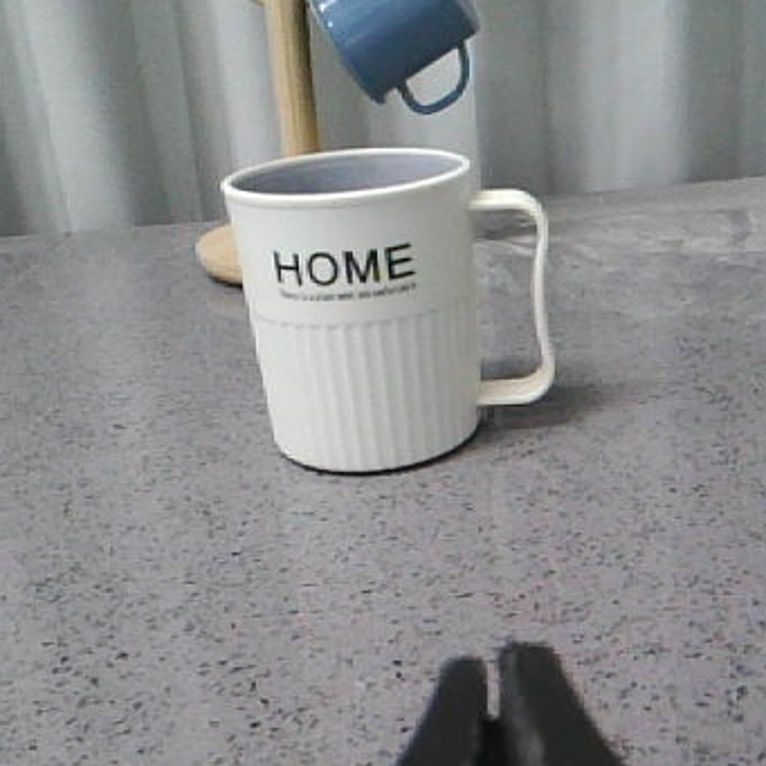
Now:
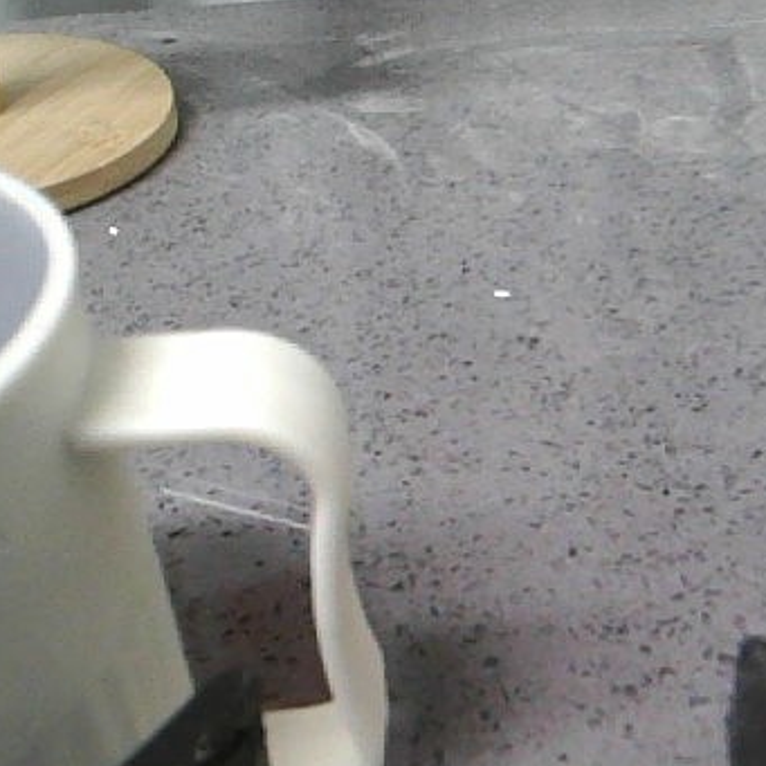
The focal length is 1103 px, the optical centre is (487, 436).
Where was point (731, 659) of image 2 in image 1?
[704, 390]
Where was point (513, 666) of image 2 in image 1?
[606, 393]
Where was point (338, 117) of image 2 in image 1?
[509, 245]
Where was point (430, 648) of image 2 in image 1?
[567, 389]
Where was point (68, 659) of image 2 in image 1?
[460, 278]
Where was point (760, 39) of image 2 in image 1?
[761, 208]
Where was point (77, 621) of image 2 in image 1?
[463, 267]
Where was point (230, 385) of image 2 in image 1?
[512, 198]
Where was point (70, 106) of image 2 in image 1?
hidden
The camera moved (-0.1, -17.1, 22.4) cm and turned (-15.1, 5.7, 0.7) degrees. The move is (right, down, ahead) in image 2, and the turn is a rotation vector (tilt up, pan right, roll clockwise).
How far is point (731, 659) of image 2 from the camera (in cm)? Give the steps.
Same point in image 1: (704, 390)
Lens distortion: small
With the camera's turn undone = (704, 390) rotated by (15.1, -5.7, -0.7) degrees = (596, 89)
Shift in y = 89 - 659 = -570 px
Pixels from centre = 89 - 436 = -347 px
Depth = (focal length × move down - pixels from centre × move ahead) / shift = (1103 × (-17.1) - (-347) × 22.4) / (-570) = (-18861.3 - (-7772.8)) / (-570) = -11088.5 / (-570) = 19.5 cm
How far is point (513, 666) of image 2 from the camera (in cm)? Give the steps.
Same point in image 1: (606, 393)
Lens distortion: small
With the camera's turn undone = (606, 393) rotated by (15.1, -5.7, -0.7) degrees = (496, 92)
Shift in y = 92 - 666 = -574 px
Pixels from centre = 92 - 436 = -344 px
Depth = (focal length × move down - pixels from centre × move ahead) / shift = (1103 × (-17.1) - (-344) × 22.4) / (-574) = (-18861.3 - (-7705.6)) / (-574) = -11155.7 / (-574) = 19.4 cm
